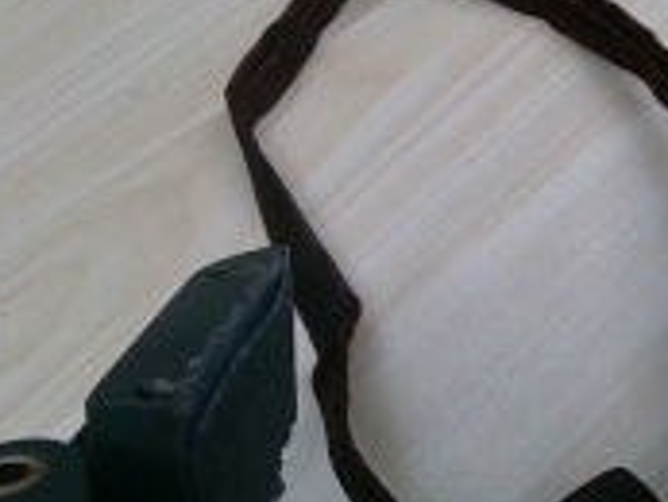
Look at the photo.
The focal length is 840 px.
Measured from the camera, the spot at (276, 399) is 0.094 meters away.
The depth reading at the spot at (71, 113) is 0.227 meters.
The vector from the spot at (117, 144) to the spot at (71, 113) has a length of 0.019 meters.
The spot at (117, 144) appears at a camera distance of 0.217 meters.
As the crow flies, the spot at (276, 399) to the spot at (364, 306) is 0.080 meters.
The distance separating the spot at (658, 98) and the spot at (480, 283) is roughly 0.059 meters.
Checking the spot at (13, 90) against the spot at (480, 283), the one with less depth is the spot at (480, 283).
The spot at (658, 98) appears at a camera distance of 0.178 meters.
